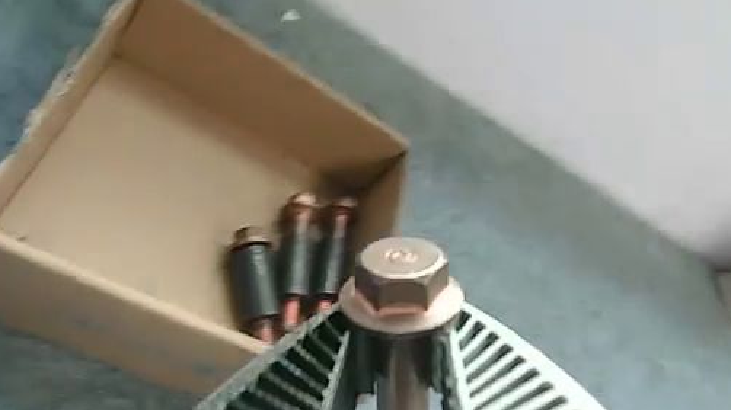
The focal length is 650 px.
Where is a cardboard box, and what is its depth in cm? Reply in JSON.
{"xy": [181, 133], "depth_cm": 32.9}
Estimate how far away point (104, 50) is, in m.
0.29
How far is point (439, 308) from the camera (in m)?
0.12
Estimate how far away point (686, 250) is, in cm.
67.9
